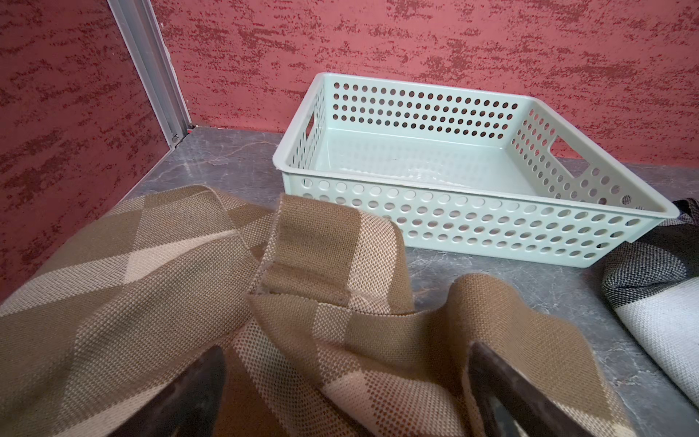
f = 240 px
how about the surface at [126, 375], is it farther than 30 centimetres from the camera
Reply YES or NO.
NO
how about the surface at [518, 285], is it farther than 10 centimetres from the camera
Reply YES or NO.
YES
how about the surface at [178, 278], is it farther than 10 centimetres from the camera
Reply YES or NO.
YES
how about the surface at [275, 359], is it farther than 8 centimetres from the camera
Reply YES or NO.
YES
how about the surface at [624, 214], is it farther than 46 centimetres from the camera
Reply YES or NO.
NO
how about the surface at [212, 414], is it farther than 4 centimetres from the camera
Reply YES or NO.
YES
